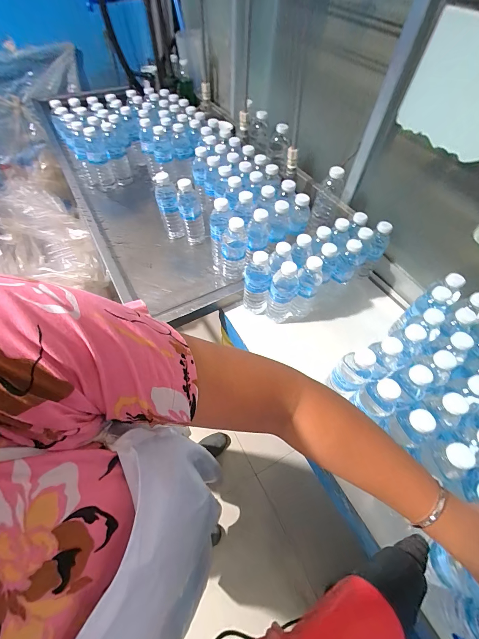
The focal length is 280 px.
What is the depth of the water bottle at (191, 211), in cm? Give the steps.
Edges: (183, 178), (199, 244)
Actual size ≈ 17.4 cm
Size in the image = √((199 − 183)² + (244 − 178)²) = 68 px
Depth = focal length × actual size / size in the image = 280 × 17.4 / 68 = 71.6 cm
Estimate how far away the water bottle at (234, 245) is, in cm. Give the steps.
Edges: (235, 216), (232, 281)
Actual size ≈ 15.3 cm
Size in the image = √((235 − 232)² + (281 − 216)²) = 65 px
Depth = focal length × actual size / size in the image = 280 × 15.3 / 65 = 65.9 cm
